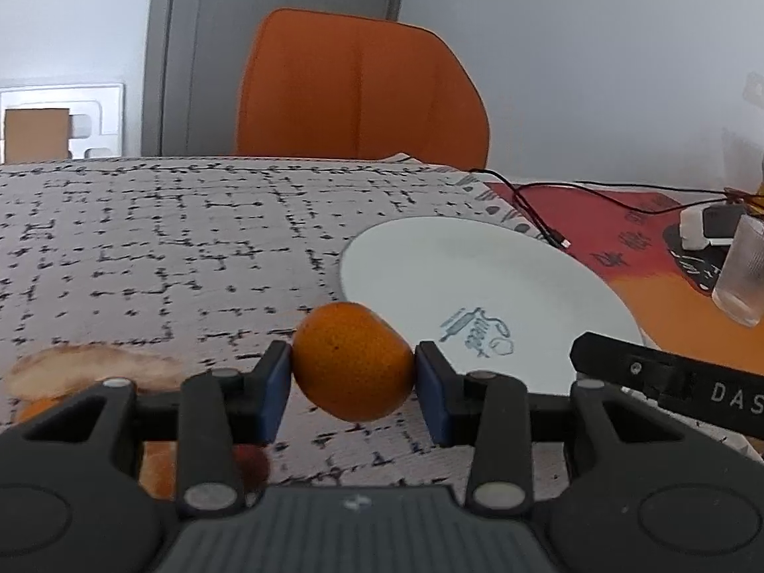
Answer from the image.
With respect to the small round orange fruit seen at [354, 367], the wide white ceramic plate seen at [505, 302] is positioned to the right in the frame.
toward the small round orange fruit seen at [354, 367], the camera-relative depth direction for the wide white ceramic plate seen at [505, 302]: closer
